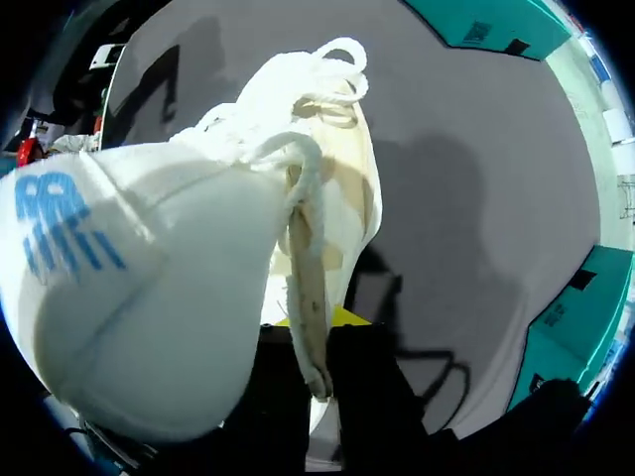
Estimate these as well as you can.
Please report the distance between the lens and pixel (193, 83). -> about 195 millimetres
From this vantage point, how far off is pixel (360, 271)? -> about 186 millimetres
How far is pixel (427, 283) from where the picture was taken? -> about 179 millimetres
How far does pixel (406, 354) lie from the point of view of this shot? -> about 185 millimetres
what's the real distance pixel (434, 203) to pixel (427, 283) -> about 76 millimetres
